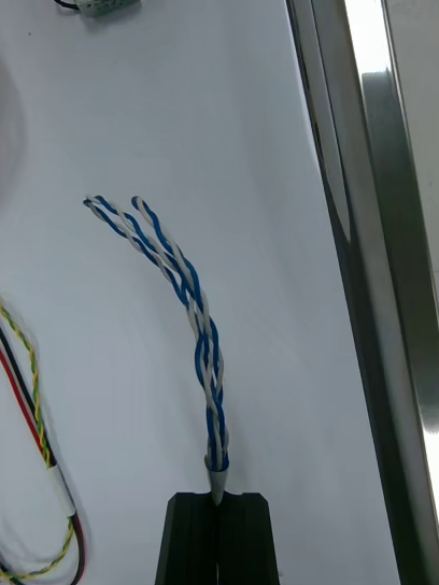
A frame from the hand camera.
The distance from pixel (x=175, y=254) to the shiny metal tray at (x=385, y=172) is 7.8cm.
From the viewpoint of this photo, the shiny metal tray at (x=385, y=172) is 12.4cm away.
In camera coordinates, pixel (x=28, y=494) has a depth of 19.1cm.
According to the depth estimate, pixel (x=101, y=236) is 16.7cm from the camera.
